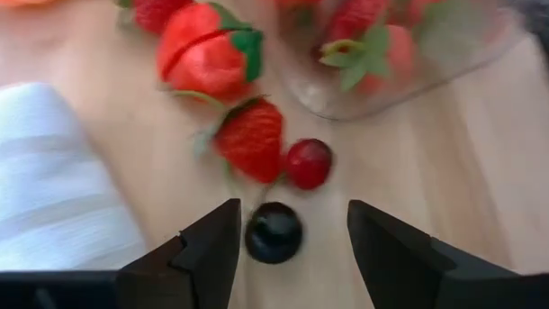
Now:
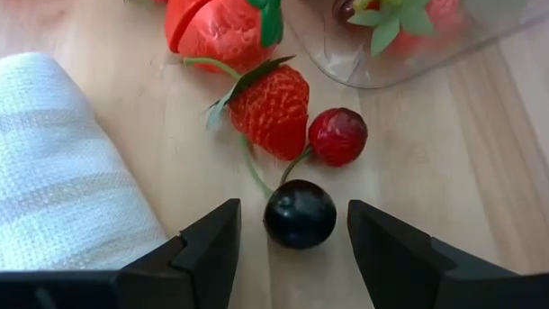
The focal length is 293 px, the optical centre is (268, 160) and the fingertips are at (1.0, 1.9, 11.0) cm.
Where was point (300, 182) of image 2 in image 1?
[274, 204]
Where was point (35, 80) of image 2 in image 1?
[36, 109]
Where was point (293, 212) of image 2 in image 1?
[268, 230]
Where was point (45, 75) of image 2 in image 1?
[45, 104]
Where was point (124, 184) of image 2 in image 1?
[114, 203]
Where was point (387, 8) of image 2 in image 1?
[354, 52]
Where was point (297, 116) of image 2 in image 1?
[274, 146]
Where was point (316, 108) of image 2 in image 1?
[291, 137]
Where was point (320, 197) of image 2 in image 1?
[292, 217]
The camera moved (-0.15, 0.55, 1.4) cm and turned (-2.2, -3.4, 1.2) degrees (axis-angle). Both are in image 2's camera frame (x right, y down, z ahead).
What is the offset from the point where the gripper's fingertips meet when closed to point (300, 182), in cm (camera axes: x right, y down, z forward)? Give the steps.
In image 1: (274, 204)
Lens distortion: small, but there's too little parallax to triangulate reliably
Estimated depth ~ 10.7 cm
Right of the camera = (x - centre x) * depth / focal length = (300 - 268) * 10.7 / 293 = 1.2 cm
Down from the camera = (y - centre y) * depth / focal length = (182 - 160) * 10.7 / 293 = 0.8 cm
Offset = (right, down, depth) - fingertips = (1.2, 0.8, 10.7) - (1.0, 1.9, 11.0) = (0.2, -1.1, -0.3) cm
Between the fingers? maybe
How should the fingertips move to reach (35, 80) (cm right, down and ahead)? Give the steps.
In image 1: (36, 109)
Lens distortion: small
Without the rotation = (36, 109) rotated by (2.2, 3.4, -1.2) degrees = (61, 104)
Shift in x = 61 - 35 = 26 px
Pixels from centre = 61 - 268 = -207 px
Depth = (focal length * move right - pixels from centre * move ahead) / shift = (293 * (-0.15) - (-207) * 1.4) / 26 = (-43.95 - (-289.8)) / 26 = 245.85 / 26 = 9.5 cm
Right of the camera ~ -7.7 cm
Down from the camera ~ -2.6 cm
Offset = (right, down, depth) - fingertips = (-7.7, -2.6, 9.5) - (1.0, 1.9, 11.0) = (-8.7, -4.5, -1.5) cm
Between the fingers? no
